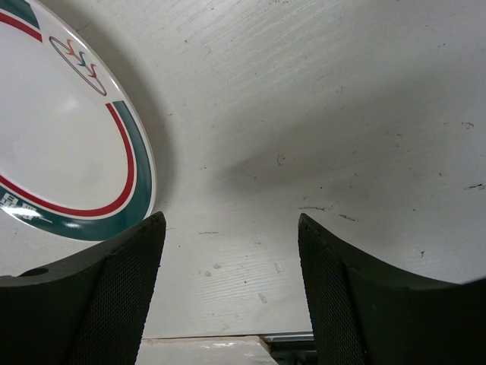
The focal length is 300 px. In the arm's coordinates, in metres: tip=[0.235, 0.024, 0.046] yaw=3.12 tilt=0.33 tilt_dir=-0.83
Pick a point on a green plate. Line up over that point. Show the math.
Green plate: at (61, 152)
Where the gripper would land: (248, 176)
Gap right in the image ≈ -0.129 m
Gap up in the image ≈ 0.000 m
Image right, in the arm's axes = (cos(yaw), sin(yaw)) = (cos(3.12), sin(3.12)) = (-1.000, 0.022)
Image up, in the arm's axes = (-sin(yaw), cos(yaw)) = (-0.022, -1.000)
Move = gap right × image right + gap up × image up = -0.129 × (-1.000, 0.022) + 0.000 × (-0.022, -1.000) = (0.129, -0.003) m
Goal = tip + move = (0.235, 0.024) + (0.129, -0.003) = (0.364, 0.021) m
Length of the move = √(0.129² + (-0.003)²) = 0.129 m
Already lined up (within 0.02 m)? 0.129 ≥ 0.02, so no
